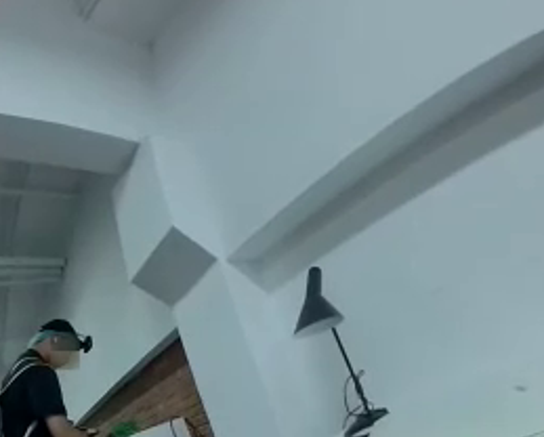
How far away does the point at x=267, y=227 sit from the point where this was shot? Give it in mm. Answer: 1171
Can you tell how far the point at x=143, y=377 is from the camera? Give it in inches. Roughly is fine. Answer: 76
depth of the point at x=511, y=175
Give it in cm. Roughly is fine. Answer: 79
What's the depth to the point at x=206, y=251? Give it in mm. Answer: 1224
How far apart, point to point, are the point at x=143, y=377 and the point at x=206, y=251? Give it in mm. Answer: 1332
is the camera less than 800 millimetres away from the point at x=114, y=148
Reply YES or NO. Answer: NO
